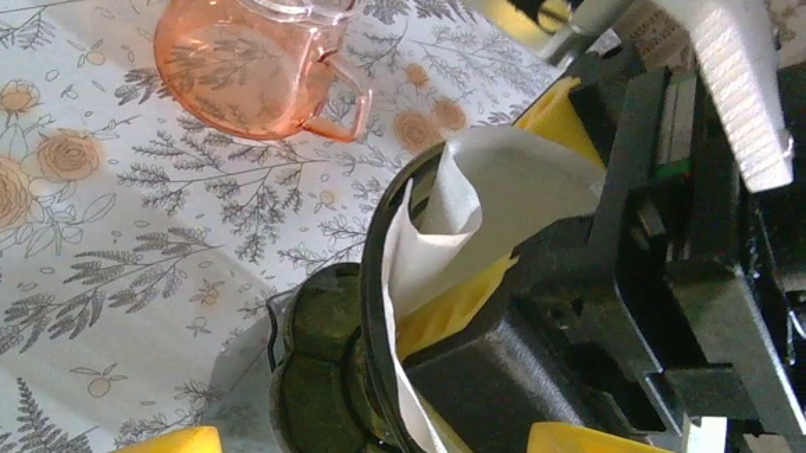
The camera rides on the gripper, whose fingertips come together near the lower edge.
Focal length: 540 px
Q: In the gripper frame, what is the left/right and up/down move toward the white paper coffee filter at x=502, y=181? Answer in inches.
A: Right by 1.4 inches / up by 0.9 inches
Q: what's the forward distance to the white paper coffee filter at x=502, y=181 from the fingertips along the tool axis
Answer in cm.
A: 7.6 centimetres
